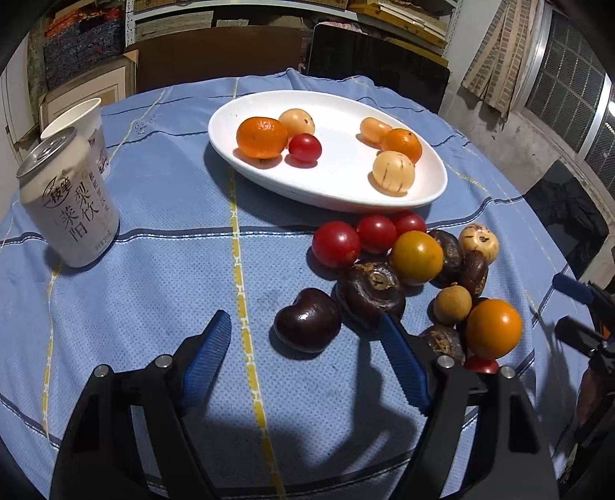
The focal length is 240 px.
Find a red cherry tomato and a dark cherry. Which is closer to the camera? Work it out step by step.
Red cherry tomato: pixel (336, 244), depth ≈ 13.8 cm
Dark cherry: pixel (306, 325), depth ≈ 10.5 cm
Depths: 10.5 < 13.8
Closer: dark cherry
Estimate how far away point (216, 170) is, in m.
0.195
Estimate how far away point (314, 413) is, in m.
0.102
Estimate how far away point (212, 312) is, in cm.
12.6
